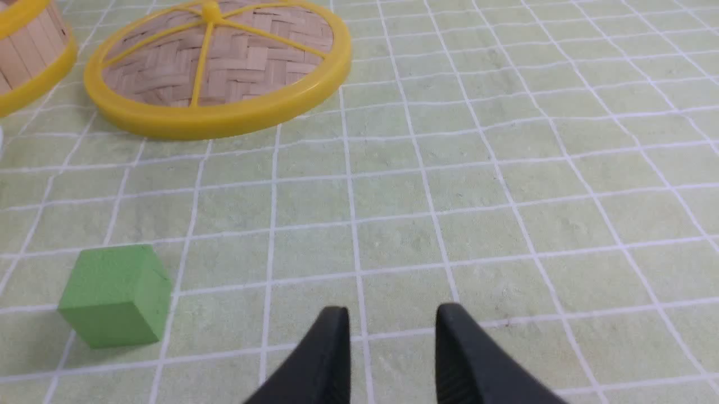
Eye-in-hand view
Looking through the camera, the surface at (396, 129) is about 15 inches away.
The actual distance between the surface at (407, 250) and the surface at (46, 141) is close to 11 inches.
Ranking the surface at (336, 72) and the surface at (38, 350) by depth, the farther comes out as the surface at (336, 72).
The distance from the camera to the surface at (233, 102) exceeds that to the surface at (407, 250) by 4 inches.
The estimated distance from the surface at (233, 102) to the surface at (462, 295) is 9 inches.
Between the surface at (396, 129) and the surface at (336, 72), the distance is 3 inches.
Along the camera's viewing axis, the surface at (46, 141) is 15 inches out.
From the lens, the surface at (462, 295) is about 10 inches away.
